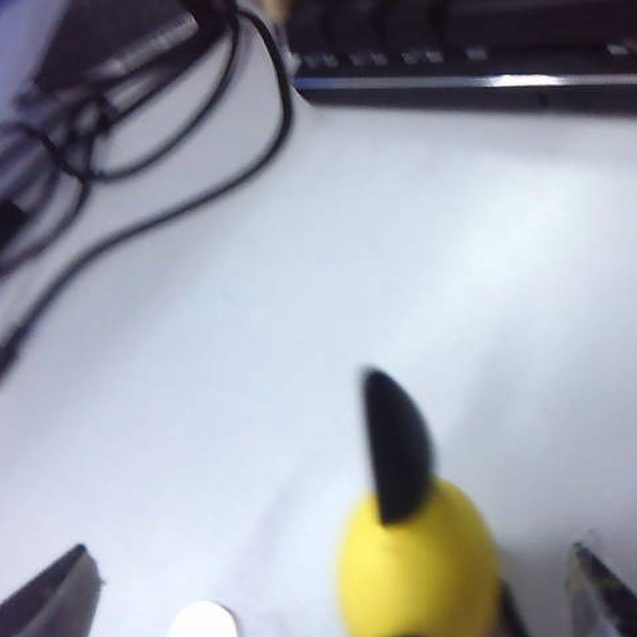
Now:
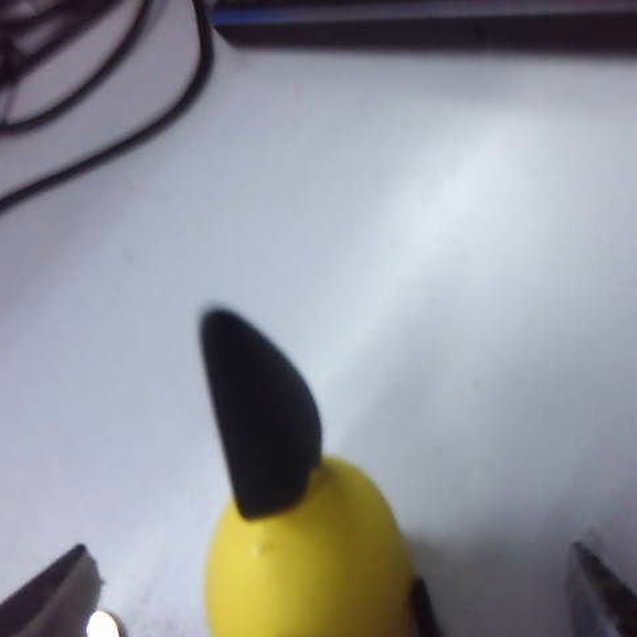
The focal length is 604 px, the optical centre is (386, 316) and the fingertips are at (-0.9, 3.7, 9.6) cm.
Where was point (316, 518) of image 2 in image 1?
[430, 527]
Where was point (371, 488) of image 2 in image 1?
[468, 504]
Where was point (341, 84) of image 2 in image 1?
[414, 141]
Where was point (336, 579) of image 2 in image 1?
[448, 576]
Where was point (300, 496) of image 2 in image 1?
[420, 509]
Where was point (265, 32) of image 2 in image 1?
[344, 94]
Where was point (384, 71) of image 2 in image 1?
[453, 129]
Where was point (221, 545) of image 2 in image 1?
[350, 548]
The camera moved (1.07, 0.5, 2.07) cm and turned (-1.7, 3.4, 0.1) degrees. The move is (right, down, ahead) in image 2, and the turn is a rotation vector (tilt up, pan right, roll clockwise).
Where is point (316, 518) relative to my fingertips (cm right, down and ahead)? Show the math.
Same point in image 1: (430, 527)
Lens distortion: small
Corrected for the turn = (430, 527) rotated by (1.7, -3.4, -0.1) degrees = (394, 507)
Disparity in x = 394 - 316 = 78 px
Pixels from centre = 394 - 386 = 8 px
Depth = (focal length · move right - pixels from centre · move ahead) / disparity = (604 · 1.07 - 8 · 2.07) / 78 = (646.28 - 16.56) / 78 = 629.72 / 78 = 8.1 cm
Right of the camera = (x - centre x) · depth / focal length = (316 - 386) · 8.1 / 604 = -0.9 cm
Down from the camera = (y - centre y) · depth / focal length = (518 - 316) · 8.1 / 604 = 2.7 cm
From the fingertips = (right, down, depth) - fingertips = (-0.9, 2.7, 8.1) - (-0.9, 3.7, 9.6) = (0.0, -1.0, -1.5) cm
Is that point where the fingertips would close? maybe
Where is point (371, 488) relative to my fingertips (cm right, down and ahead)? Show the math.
Same point in image 1: (468, 504)
Lens distortion: small
Corrected for the turn = (468, 504) rotated by (1.7, -3.4, -0.1) degrees = (431, 483)
Disparity in x = 431 - 371 = 60 px
Pixels from centre = 431 - 386 = 45 px
Depth = (focal length · move right - pixels from centre · move ahead) / disparity = (604 · 1.07 - 45 · 2.07) / 60 = (646.28 - 93.15) / 60 = 553.13 / 60 = 9.2 cm
Right of the camera = (x - centre x) · depth / focal length = (371 - 386) · 9.2 / 604 = -0.2 cm
Down from the camera = (y - centre y) · depth / focal length = (488 - 316) · 9.2 / 604 = 2.6 cm
From the fingertips = (right, down, depth) - fingertips = (-0.2, 2.6, 9.2) - (-0.9, 3.7, 9.6) = (0.7, -1.1, -0.4) cm
Is that point where the fingertips would close? maybe
